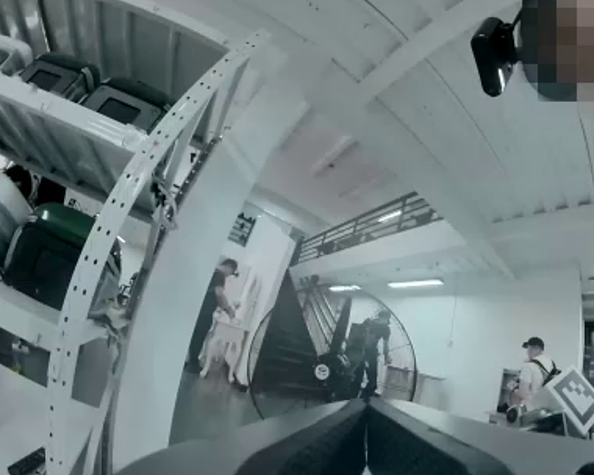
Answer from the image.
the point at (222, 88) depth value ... 85.6 centimetres
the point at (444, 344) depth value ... 288.2 centimetres
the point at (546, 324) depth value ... 177.7 centimetres
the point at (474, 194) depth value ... 197.8 centimetres
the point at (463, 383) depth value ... 232.5 centimetres
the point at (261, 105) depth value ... 121.2 centimetres
